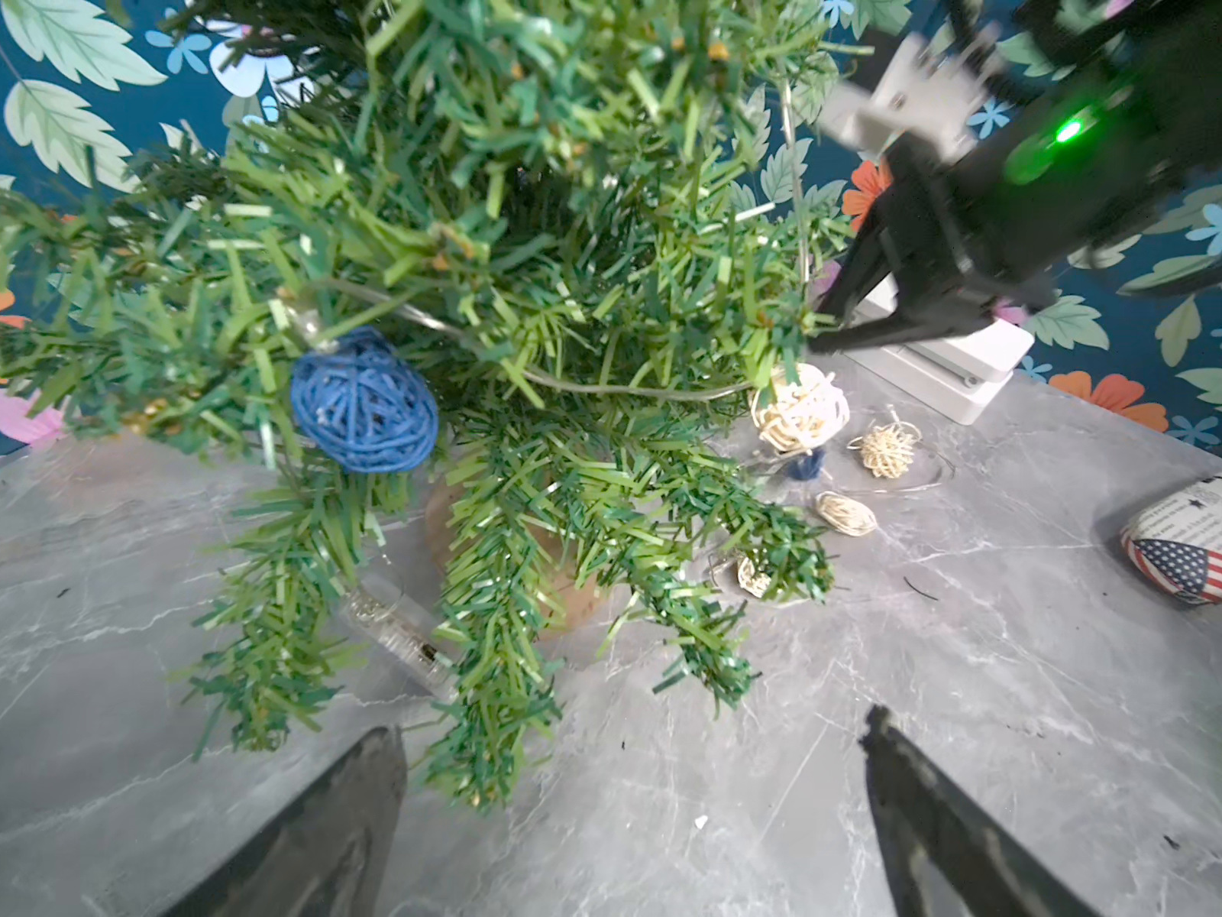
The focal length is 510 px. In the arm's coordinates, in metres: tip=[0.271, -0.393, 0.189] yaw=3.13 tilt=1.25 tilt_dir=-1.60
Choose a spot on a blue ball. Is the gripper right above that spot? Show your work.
Blue ball: at (363, 403)
Spot straight below the gripper: (622, 892)
Gap right in the picture ≈ -0.059 m
Gap up in the picture ≈ 0.051 m
Picture right, in the arm's axes = (cos(yaw), sin(yaw)) = (cos(3.13), sin(3.13)) = (-1.000, 0.012)
Picture up, in the arm's axes = (-sin(yaw), cos(yaw)) = (-0.012, -1.000)
Move = gap right * picture right + gap up * picture up = -0.059 * (-1.000, 0.012) + 0.051 * (-0.012, -1.000) = (0.058, -0.052) m
Target = tip + move = (0.271, -0.393) + (0.058, -0.052) = (0.329, -0.445) m
Distance to move = sqrt(0.058^2 + (-0.052)^2) = 0.078 m
Lined up (within 0.02 m)? 0.078 >= 0.02, so no
